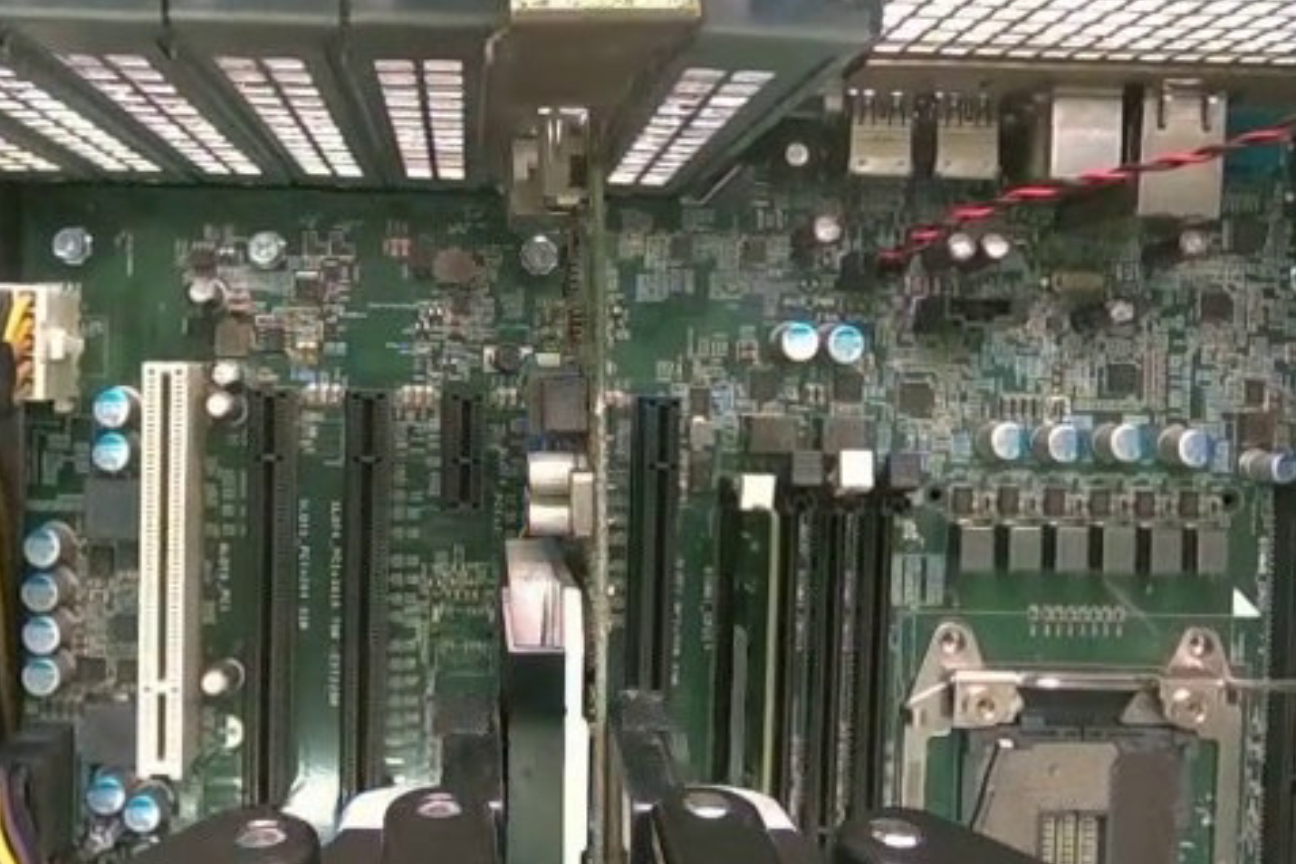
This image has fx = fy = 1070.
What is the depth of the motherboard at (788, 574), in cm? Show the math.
Physical span ≈ 27.3 cm
Edges: (25, 581), (1283, 571)
Span in pixels = sqrt((1283 - 25)^2 + (581 - 571)^2) = 1258 px
Distance from the camera = focal length * physical span / span in pixels = 1070 * 27.3 / 1258 = 23.2 cm
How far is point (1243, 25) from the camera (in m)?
0.173
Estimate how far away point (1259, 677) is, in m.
0.235
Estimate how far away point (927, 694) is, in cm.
23.2
